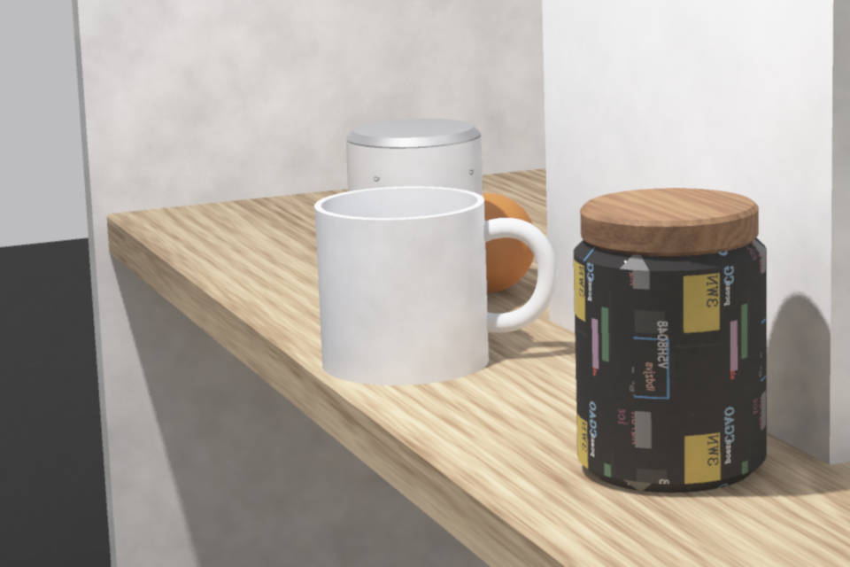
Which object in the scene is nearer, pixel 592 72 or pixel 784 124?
pixel 784 124

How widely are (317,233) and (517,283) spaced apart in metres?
0.223

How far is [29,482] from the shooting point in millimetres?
3668

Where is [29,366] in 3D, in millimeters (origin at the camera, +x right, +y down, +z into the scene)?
(-777, 163, 4390)

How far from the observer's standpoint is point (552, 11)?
119.5 centimetres

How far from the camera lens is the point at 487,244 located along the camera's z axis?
1.280 meters

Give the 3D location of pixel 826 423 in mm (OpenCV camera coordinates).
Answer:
(175, 61, 974)

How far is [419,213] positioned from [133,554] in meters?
0.559

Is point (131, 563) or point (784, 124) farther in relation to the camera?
point (131, 563)

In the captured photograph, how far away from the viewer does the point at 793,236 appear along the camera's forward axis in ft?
3.222

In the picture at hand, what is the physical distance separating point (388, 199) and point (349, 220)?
7.8cm

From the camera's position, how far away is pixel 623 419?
37.01 inches

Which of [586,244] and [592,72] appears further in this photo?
[592,72]

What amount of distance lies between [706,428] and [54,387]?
3.400 metres

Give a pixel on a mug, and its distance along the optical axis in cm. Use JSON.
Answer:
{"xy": [414, 283], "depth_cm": 111.3}

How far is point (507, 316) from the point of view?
1155 millimetres

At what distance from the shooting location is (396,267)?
111.0cm

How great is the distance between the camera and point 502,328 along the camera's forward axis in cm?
115.5
